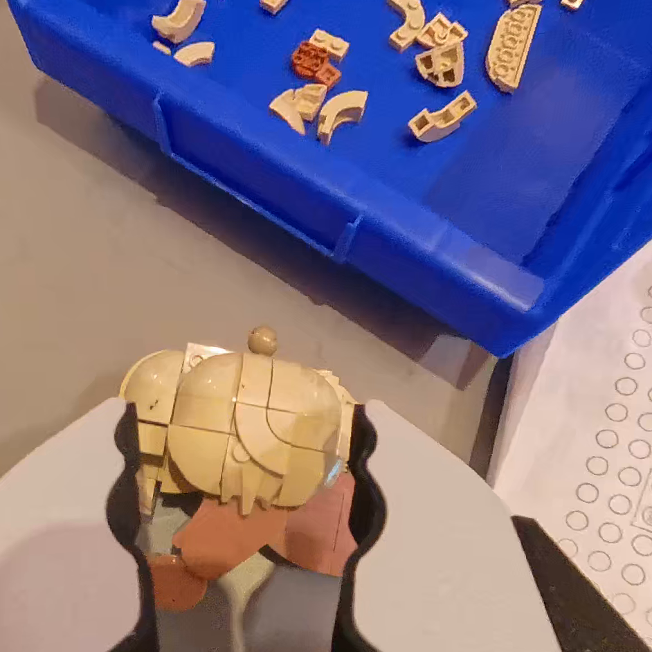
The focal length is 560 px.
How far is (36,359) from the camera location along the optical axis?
0.20 m

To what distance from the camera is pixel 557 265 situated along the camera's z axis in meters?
0.19

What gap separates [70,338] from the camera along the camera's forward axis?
0.20 meters

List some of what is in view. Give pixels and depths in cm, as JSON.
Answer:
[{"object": "blue plastic bin", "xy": [302, 184], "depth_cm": 18.7}]

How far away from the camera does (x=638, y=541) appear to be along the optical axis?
0.545 feet

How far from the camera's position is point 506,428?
0.19m

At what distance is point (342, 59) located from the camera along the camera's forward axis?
0.909 feet
